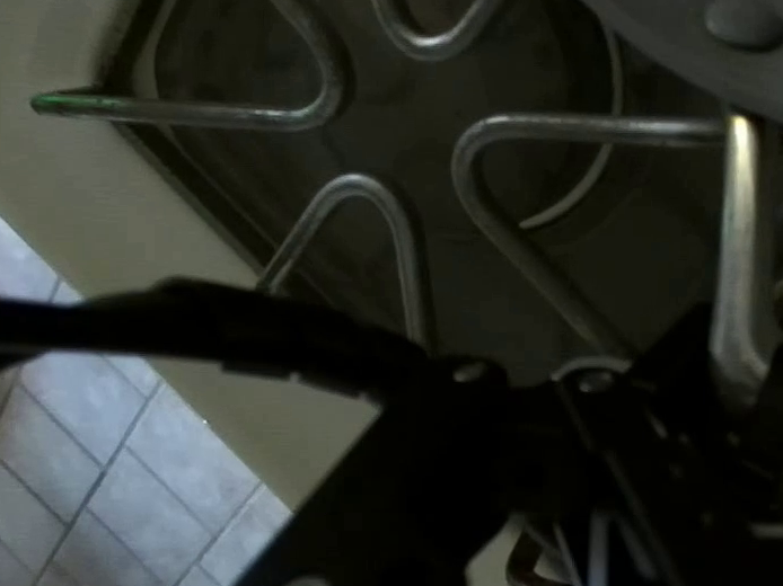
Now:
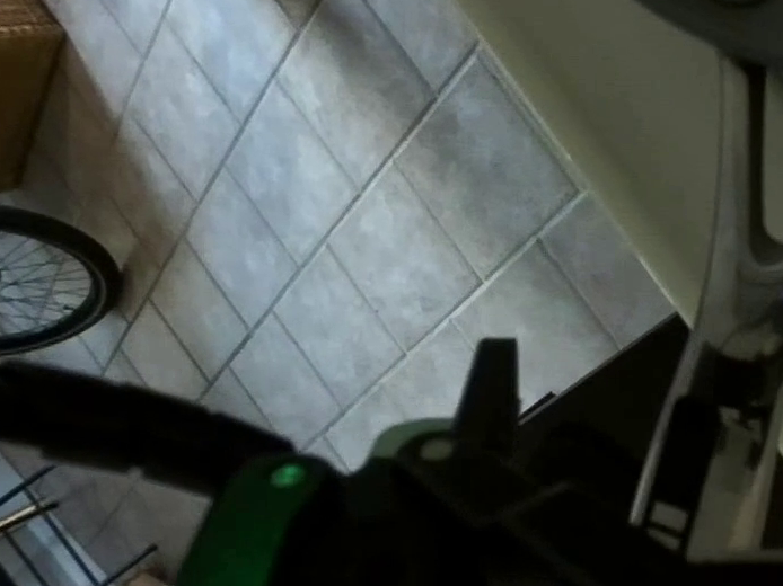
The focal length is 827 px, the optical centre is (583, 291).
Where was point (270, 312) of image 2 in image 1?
[123, 447]
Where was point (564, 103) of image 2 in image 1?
[241, 435]
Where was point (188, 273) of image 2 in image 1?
[27, 418]
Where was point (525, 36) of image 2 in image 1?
[199, 387]
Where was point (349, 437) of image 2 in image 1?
[225, 561]
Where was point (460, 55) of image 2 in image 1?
hidden
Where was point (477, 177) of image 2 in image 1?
hidden
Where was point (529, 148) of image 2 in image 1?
hidden
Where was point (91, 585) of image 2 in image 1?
out of view
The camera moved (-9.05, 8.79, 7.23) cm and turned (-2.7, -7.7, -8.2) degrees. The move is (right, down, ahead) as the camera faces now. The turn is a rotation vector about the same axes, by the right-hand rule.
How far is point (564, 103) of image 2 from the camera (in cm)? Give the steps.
Match in image 1: (241, 435)
Lens distortion: small
Corrected for the turn = (241, 435) rotated by (2.7, 7.7, 8.2) degrees = (353, 350)
Shift in y = 350 - 103 = 247 px
Pixels from centre = 350 - 291 = 59 px
Depth = (focal length × move down - pixels from centre × move ahead) / shift = (827 × 8.79 - 59 × 7.23) / 247 = (7269.33 - 426.57) / 247 = 6842.76 / 247 = 27.7 cm
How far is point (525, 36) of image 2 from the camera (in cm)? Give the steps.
Match in image 1: (199, 387)
Lens distortion: small
Corrected for the turn = (199, 387) rotated by (2.7, 7.7, 8.2) degrees = (321, 299)
Shift in y = 299 - 36 = 263 px
Pixels from centre = 299 - 291 = 8 px
Depth = (focal length × move down - pixels from centre × move ahead) / shift = (827 × 8.79 - 8 × 7.23) / 263 = (7269.33 - 57.84) / 263 = 7211.49 / 263 = 27.4 cm
